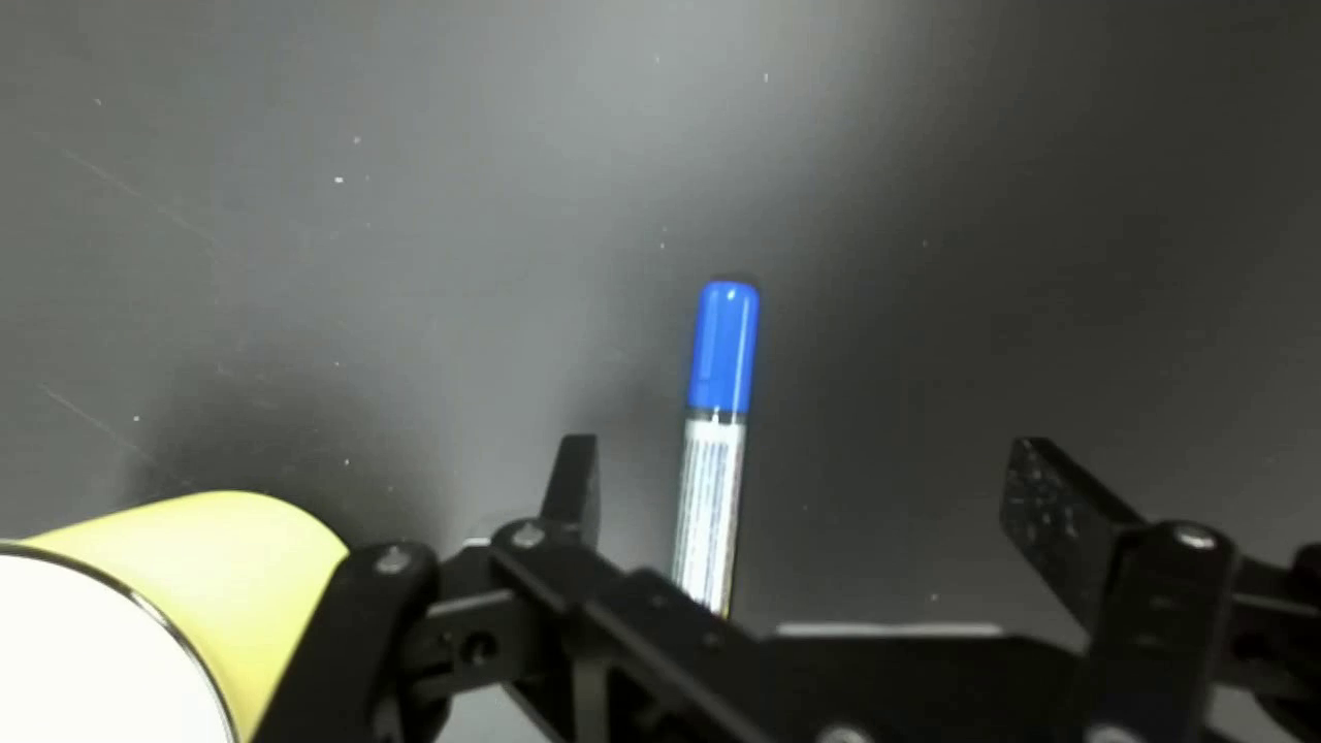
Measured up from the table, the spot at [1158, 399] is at 0.000 metres.
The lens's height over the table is 0.227 metres.
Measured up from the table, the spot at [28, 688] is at 0.088 metres.
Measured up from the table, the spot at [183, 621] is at 0.082 metres.
